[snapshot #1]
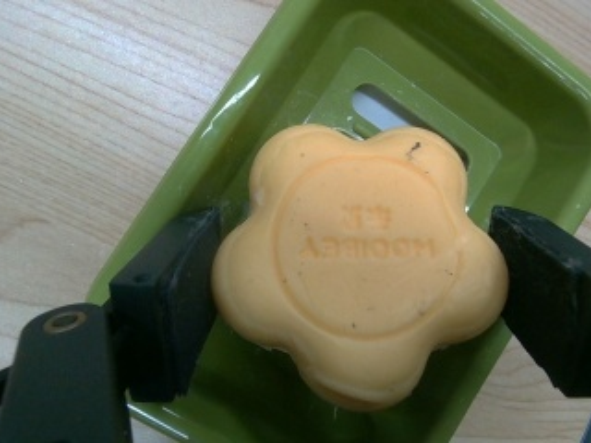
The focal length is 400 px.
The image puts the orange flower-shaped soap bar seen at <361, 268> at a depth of 68 millimeters.
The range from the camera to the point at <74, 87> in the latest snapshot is 124 millimeters.
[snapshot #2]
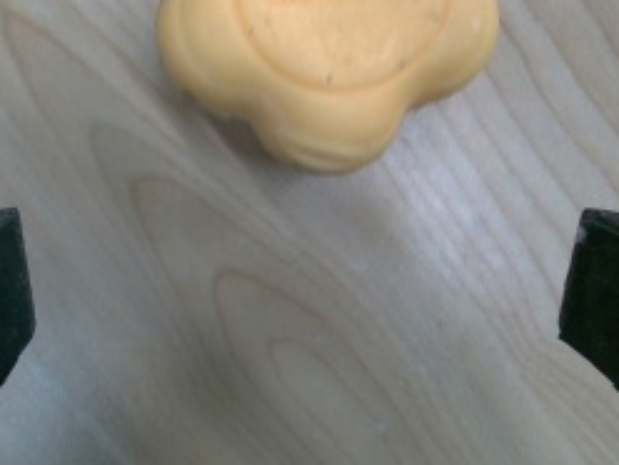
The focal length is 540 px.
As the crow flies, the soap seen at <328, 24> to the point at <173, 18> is 26 millimeters.
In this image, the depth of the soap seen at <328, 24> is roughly 87 millimeters.
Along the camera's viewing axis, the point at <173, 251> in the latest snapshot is 121 millimeters out.
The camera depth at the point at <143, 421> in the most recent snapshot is 125 millimeters.
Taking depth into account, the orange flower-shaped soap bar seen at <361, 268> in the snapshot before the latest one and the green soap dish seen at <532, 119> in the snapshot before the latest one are 86 millimeters apart.
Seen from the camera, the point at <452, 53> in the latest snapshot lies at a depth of 92 millimeters.
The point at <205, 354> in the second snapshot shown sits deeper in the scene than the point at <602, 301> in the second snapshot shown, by 42 millimeters.
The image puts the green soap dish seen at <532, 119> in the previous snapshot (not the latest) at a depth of 115 millimeters.
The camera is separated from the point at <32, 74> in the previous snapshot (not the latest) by 124 millimeters.
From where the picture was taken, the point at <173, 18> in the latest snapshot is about 88 millimeters away.
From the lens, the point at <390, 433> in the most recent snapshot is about 134 millimeters away.
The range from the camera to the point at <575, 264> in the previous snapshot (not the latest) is 66 millimeters.
